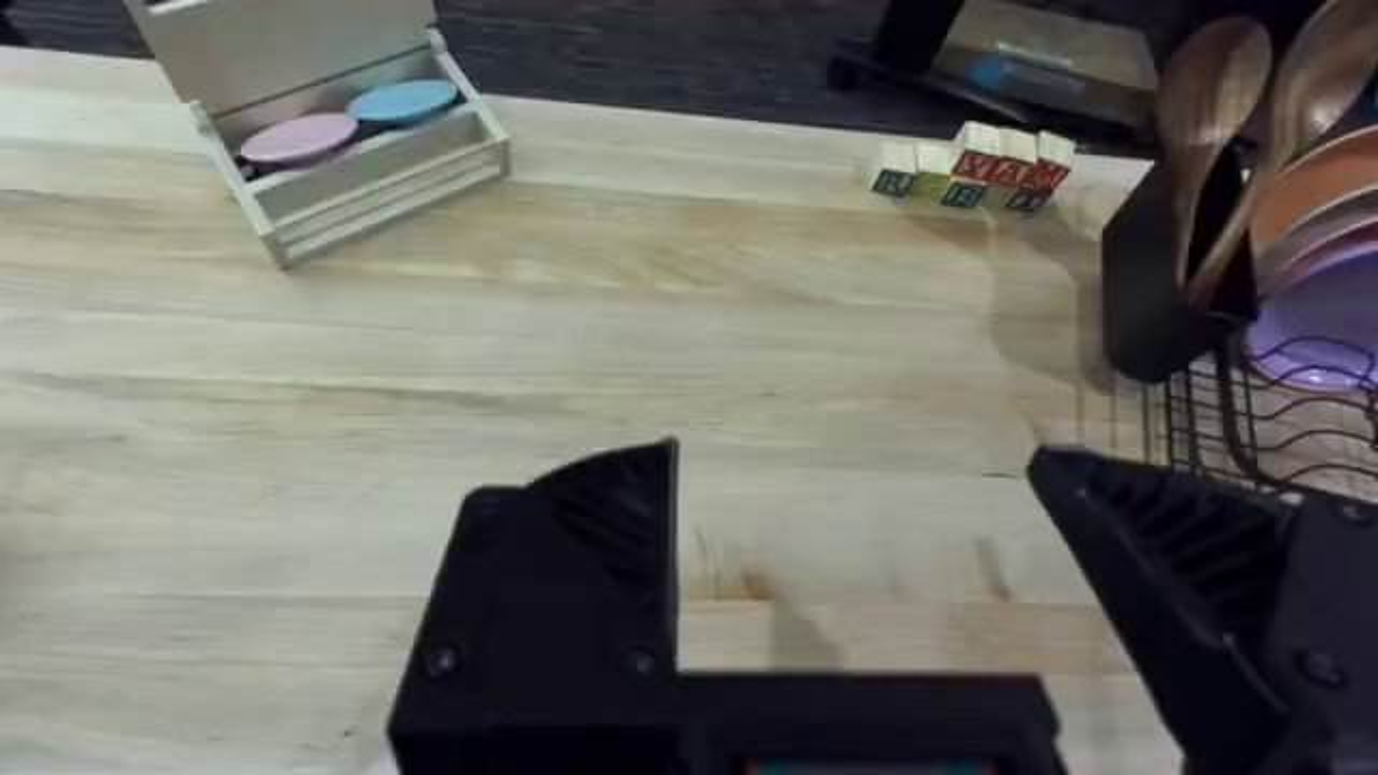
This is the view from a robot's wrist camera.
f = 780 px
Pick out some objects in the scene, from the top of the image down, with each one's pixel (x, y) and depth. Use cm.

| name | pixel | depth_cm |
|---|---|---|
| wooden spoon | [1331, 61] | 49.4 |
| white wooden box | [240, 67] | 55.4 |
| brown cardboard box | [1107, 72] | 208.5 |
| wooden spoon | [1211, 85] | 49.6 |
| blue round lid | [401, 102] | 59.6 |
| pink round lid | [302, 138] | 56.7 |
| wooden letter block | [978, 147] | 64.1 |
| wooden letter block | [1019, 149] | 64.5 |
| wooden letter block | [1056, 153] | 64.8 |
| wooden letter block | [935, 162] | 66.5 |
| orange plate | [1342, 166] | 57.9 |
| wooden letter block | [894, 171] | 66.2 |
| wooden letter block | [965, 194] | 68.0 |
| wooden letter block | [1021, 201] | 68.5 |
| black utensil holder | [1150, 330] | 54.0 |
| purple plate | [1318, 332] | 61.3 |
| black wire dish rack | [1224, 418] | 61.9 |

